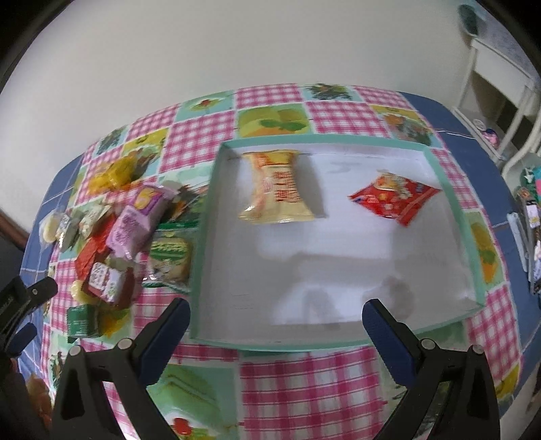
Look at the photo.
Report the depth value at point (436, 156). 10 inches
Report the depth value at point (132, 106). 13 inches
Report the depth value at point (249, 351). 7 inches
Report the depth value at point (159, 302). 8 inches
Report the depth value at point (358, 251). 8 inches
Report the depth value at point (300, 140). 10 inches
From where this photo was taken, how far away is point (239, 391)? 6 inches
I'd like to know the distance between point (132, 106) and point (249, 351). 21 inches
